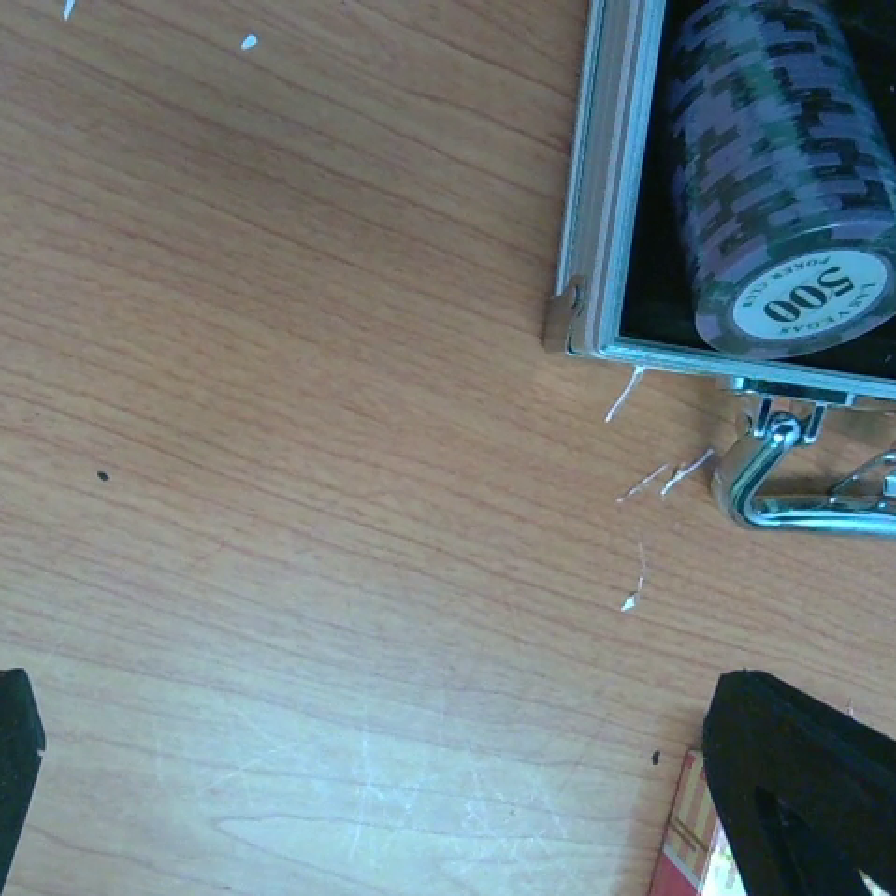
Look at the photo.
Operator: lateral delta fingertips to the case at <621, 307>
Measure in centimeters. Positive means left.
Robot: -5.7
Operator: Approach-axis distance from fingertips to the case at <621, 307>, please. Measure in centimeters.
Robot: 9.3
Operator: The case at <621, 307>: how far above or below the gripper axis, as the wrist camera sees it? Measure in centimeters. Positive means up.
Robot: +3.1
